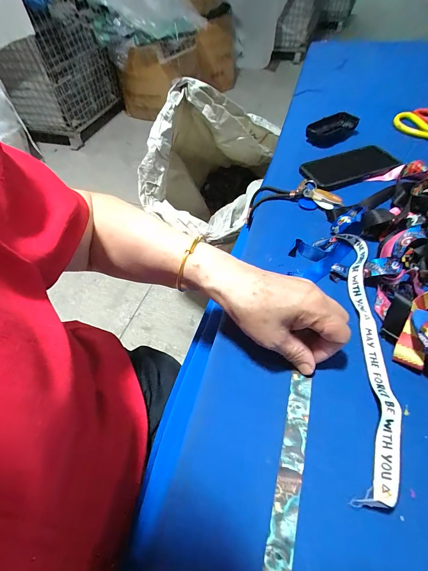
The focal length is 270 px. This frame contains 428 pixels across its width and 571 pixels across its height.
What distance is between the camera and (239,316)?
250 millimetres

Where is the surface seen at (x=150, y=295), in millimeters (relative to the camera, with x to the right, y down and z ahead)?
(-295, 45, 1265)

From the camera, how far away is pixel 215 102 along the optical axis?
0.757m

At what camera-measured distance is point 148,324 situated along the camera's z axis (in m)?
1.191

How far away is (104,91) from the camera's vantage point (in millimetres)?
2304

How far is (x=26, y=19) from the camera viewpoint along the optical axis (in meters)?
1.548

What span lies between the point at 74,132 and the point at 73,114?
0.475 feet

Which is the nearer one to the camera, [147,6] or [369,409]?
[369,409]

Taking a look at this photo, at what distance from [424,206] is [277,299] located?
12.10 inches

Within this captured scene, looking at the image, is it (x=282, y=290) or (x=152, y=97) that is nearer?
(x=282, y=290)

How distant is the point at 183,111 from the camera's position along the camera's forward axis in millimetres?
787

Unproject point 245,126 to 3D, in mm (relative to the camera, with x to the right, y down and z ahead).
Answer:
(97, -484, 837)

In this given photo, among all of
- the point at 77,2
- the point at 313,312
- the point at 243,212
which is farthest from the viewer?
the point at 77,2

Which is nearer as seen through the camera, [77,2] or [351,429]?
[351,429]

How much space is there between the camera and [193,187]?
1.065m

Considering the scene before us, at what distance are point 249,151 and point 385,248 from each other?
0.677m

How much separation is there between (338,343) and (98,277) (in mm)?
1301

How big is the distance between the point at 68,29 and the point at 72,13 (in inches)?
5.12

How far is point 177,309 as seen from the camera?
121.0cm

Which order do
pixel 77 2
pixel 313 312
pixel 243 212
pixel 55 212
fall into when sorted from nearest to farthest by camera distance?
pixel 313 312 → pixel 55 212 → pixel 243 212 → pixel 77 2

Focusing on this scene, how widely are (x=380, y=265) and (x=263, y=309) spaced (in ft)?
0.591

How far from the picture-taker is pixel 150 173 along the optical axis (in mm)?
790

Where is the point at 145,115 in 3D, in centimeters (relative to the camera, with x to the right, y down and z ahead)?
(-61.8, -152.7, 246.2)
